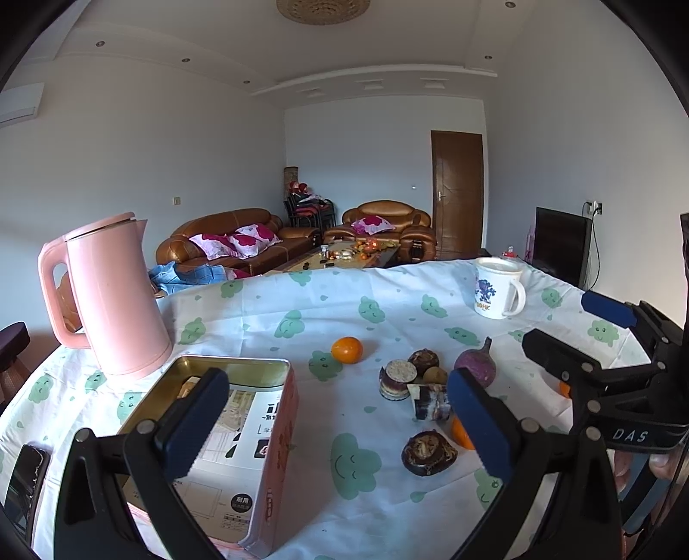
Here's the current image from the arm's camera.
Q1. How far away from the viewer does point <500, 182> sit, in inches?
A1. About 118.6 inches from the camera.

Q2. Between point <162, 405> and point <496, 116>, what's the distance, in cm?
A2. Around 438.5 centimetres, point to point.

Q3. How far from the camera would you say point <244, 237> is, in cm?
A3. Maybe 270.8 centimetres.

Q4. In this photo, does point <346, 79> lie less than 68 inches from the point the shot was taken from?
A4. Nope.

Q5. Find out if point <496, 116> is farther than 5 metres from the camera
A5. Nope.

